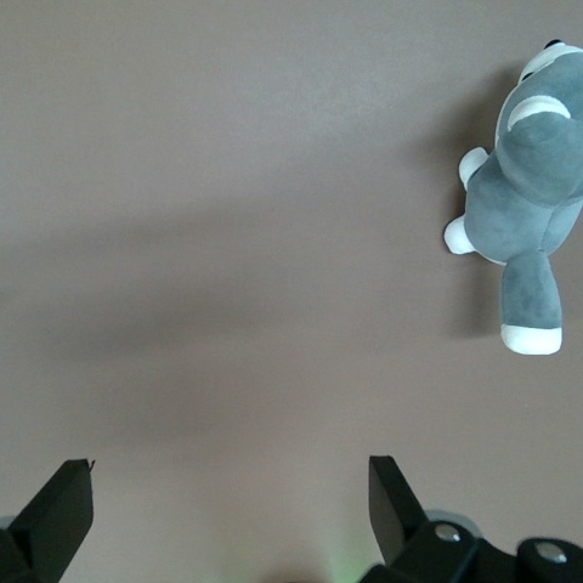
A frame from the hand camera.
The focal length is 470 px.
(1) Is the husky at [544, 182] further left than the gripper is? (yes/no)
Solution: No.
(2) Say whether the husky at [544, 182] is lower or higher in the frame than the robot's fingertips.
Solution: Higher.
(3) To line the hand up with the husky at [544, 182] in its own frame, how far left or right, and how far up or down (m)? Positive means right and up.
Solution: (0.247, 0.125)
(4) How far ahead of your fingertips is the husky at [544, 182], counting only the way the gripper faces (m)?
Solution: 0.235
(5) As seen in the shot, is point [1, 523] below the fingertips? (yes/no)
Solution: Yes.
